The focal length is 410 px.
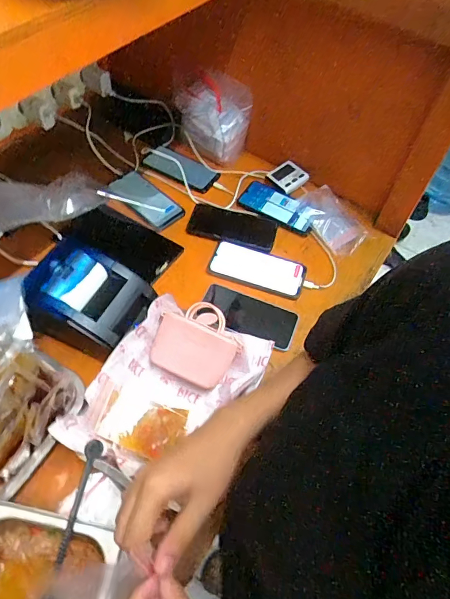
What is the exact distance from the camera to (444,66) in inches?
26.54

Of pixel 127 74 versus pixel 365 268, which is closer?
pixel 365 268

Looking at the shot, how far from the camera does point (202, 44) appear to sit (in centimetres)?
78.7

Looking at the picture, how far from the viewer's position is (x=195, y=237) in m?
0.806

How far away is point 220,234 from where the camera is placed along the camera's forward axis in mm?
815

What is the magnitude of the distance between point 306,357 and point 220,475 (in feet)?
0.597

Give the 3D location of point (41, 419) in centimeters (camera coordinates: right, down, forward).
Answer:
(-22.0, 14.4, 49.9)

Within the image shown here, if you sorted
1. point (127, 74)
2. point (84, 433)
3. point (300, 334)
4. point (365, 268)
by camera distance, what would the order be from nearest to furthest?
point (84, 433) < point (300, 334) < point (365, 268) < point (127, 74)

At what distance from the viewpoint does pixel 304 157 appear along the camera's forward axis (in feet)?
3.338

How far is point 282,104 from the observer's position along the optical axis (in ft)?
2.968

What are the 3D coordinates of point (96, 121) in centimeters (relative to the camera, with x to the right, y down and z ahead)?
(-29.2, -40.6, 94.2)

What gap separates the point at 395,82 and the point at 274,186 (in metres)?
0.289

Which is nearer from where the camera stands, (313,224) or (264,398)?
(264,398)

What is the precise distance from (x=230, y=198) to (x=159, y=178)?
16.2 cm

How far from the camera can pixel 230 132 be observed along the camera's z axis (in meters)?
0.881

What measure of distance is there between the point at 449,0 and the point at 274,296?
489mm

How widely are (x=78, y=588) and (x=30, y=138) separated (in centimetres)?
81.1

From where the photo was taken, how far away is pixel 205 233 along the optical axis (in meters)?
0.811

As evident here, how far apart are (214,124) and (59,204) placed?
354mm

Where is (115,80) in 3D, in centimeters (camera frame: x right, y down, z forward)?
(-24.0, -48.3, 91.4)

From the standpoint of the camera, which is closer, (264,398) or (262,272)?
(264,398)

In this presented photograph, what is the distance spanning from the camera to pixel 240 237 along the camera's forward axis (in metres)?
0.826

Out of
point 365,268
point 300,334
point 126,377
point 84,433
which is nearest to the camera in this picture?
point 84,433
